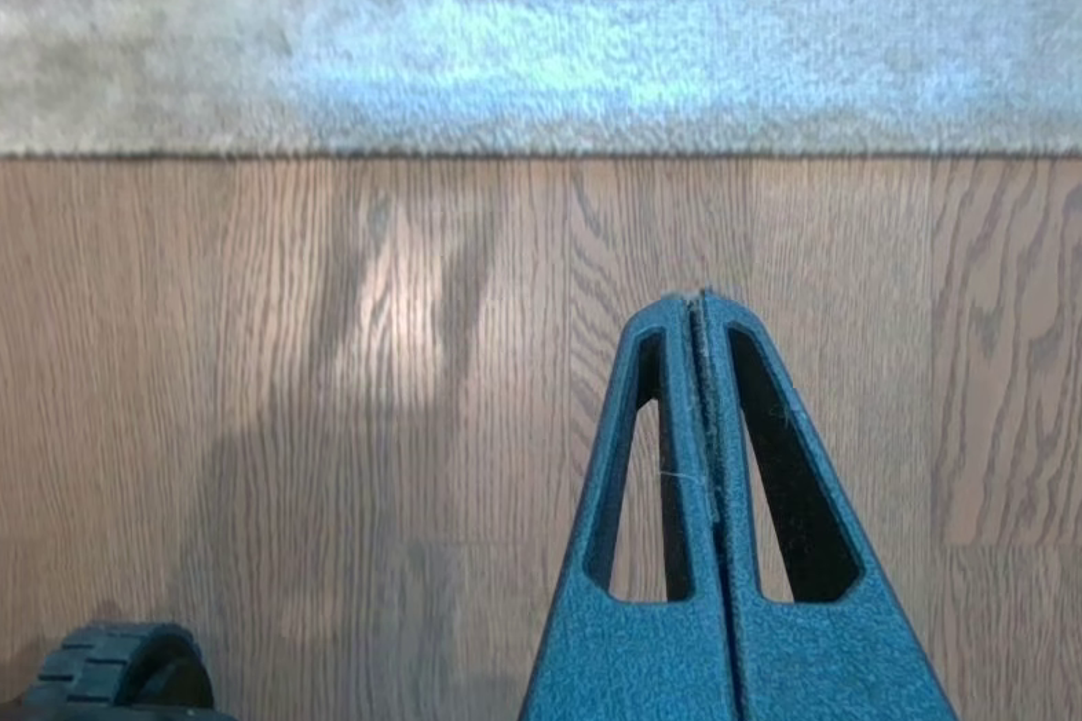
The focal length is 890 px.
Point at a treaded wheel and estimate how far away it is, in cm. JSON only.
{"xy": [117, 662], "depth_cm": 51.5}
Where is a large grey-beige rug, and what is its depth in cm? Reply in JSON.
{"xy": [527, 6], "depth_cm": 60.7}
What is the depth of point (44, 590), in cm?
62.2
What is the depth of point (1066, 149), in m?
0.602
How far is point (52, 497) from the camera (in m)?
0.622
